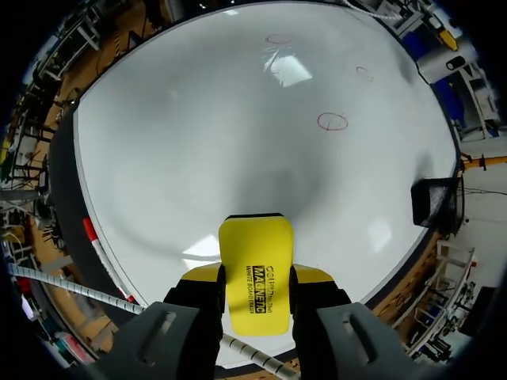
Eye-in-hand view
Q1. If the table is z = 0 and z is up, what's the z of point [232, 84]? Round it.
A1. 0 cm.

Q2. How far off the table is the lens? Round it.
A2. 17 cm.

